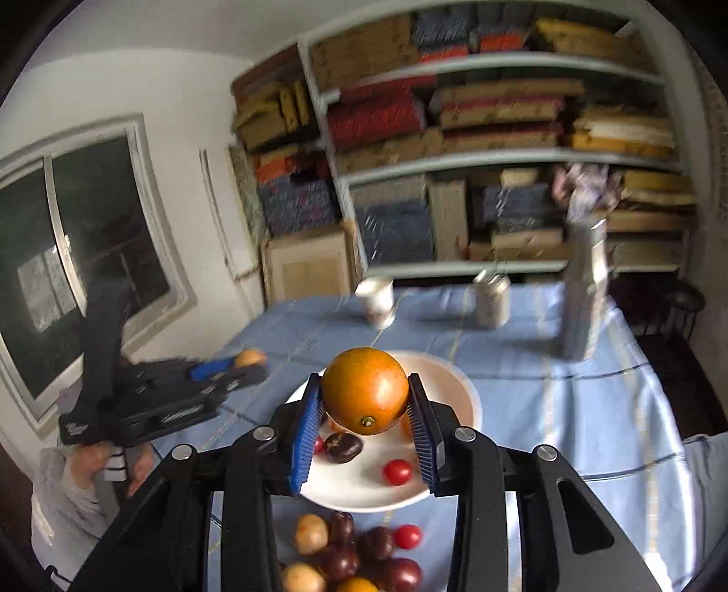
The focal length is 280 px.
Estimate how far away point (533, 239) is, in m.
1.100
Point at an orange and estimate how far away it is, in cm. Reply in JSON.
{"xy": [365, 390], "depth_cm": 10.5}
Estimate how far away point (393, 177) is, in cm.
127.1
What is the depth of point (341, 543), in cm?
19.1
